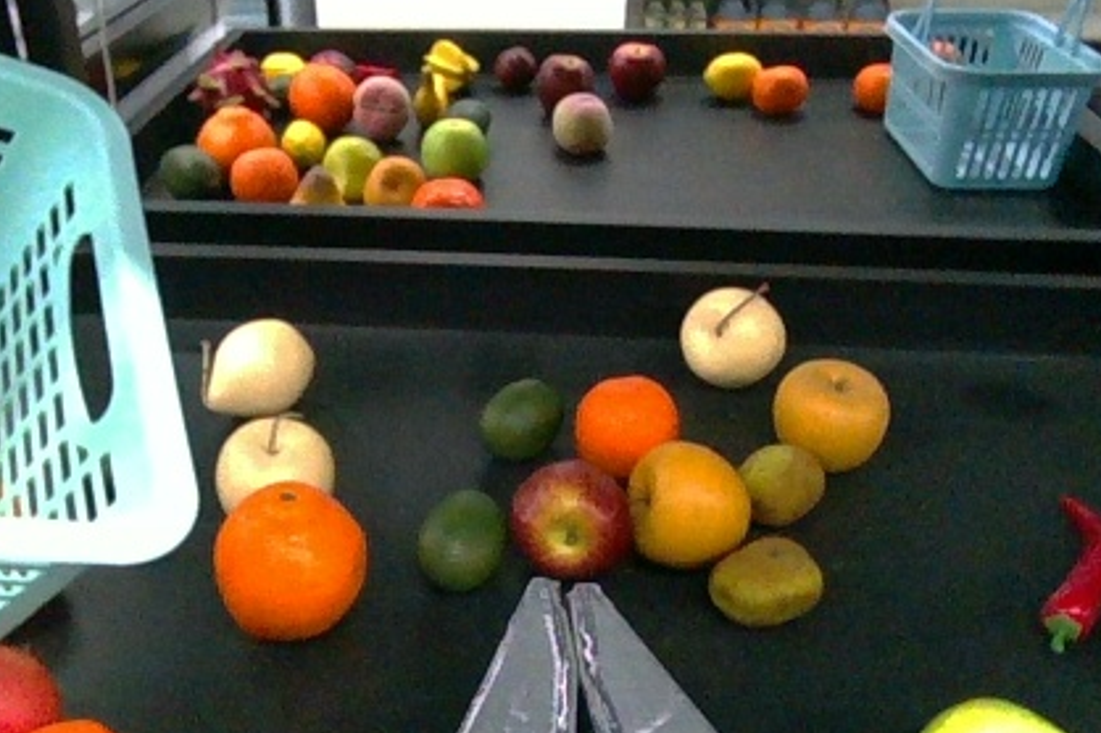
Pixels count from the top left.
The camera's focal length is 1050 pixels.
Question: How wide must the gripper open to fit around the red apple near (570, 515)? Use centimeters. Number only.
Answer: 8.1

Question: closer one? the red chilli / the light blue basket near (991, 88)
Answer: red chilli

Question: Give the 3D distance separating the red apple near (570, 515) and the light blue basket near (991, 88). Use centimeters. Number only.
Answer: 83.5

